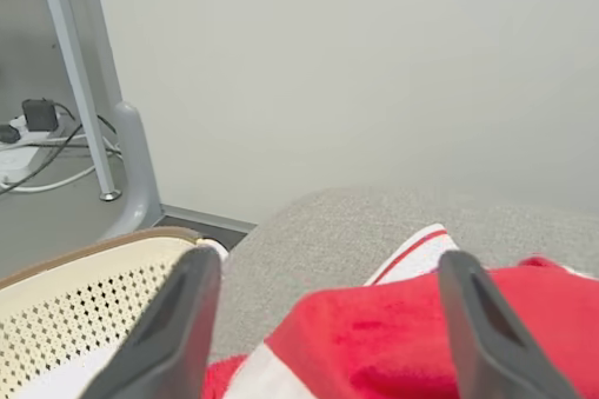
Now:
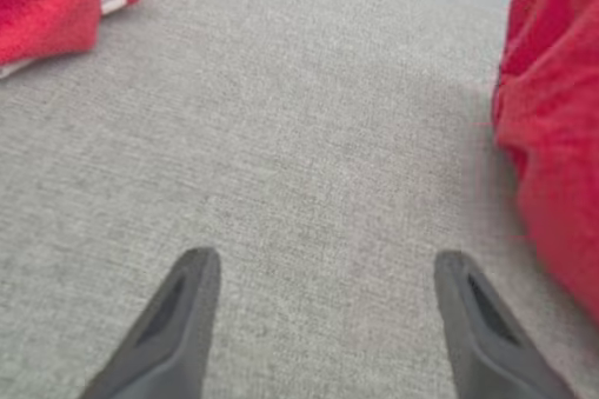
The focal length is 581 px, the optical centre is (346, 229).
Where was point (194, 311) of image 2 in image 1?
moved
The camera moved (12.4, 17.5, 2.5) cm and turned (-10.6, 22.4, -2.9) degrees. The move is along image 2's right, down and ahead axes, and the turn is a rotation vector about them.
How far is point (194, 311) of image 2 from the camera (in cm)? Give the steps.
Same point in image 1: it moved, so can't triangulate
Estimated depth ≈ 9.0 cm
